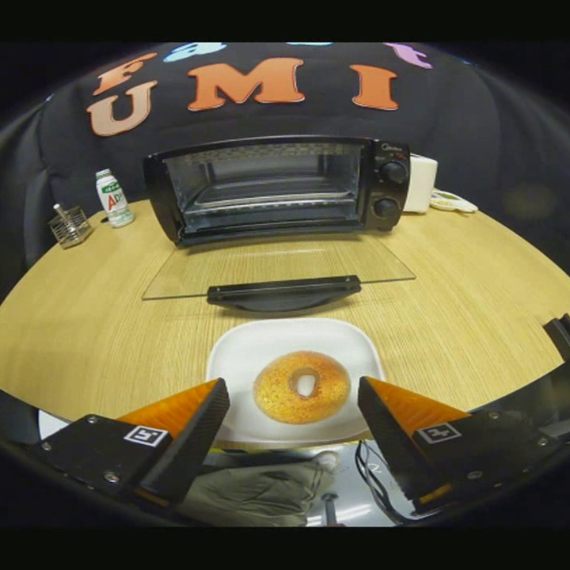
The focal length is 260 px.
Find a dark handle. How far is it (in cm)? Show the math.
Position in the image: (302, 294)
Endpoints: (207, 302), (360, 290)
Span in pixels = sqrt((360 - 207)^2 + (302 - 290)^2) = 153 px
True span: about 15.8 cm
Depth = focal length * true span / span in pixels = 260 * 15.8 / 153 = 26.8 cm
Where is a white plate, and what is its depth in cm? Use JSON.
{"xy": [256, 341], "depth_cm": 25.4}
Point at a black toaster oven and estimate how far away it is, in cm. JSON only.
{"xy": [291, 203], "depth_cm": 37.7}
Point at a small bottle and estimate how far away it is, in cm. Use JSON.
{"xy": [108, 188], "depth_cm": 46.2}
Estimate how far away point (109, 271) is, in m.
0.388
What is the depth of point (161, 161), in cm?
27.8
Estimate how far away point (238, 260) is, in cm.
37.8
